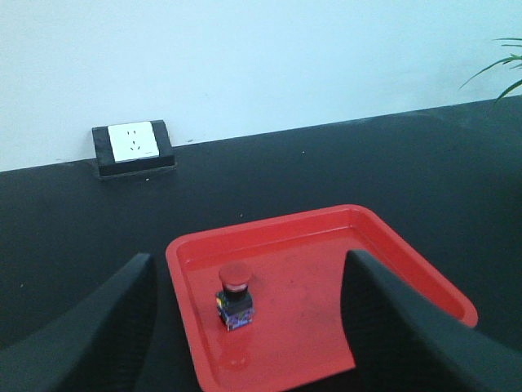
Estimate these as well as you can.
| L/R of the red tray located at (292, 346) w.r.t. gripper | right |
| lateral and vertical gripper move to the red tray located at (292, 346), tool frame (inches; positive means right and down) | [1.9, 10.7] |
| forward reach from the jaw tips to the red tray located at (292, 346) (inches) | 10.0 |
